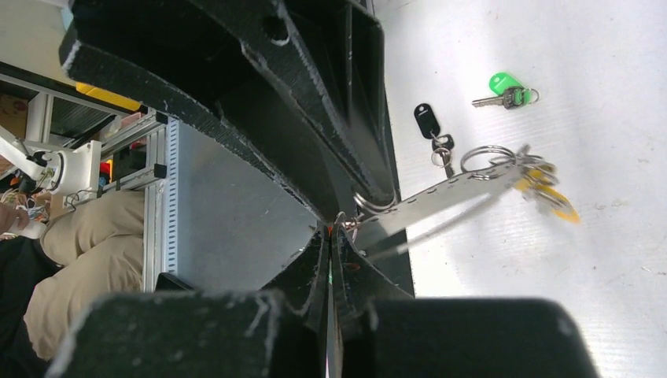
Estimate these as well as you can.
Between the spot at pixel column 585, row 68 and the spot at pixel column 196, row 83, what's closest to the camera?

spot at pixel column 196, row 83

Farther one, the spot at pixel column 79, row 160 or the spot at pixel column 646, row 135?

spot at pixel column 79, row 160

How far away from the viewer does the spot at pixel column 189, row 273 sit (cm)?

62.5

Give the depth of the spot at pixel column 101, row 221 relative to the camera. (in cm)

76.8

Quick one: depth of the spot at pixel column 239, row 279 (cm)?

55.1

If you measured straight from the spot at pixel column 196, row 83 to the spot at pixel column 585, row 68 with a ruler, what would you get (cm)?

36.9

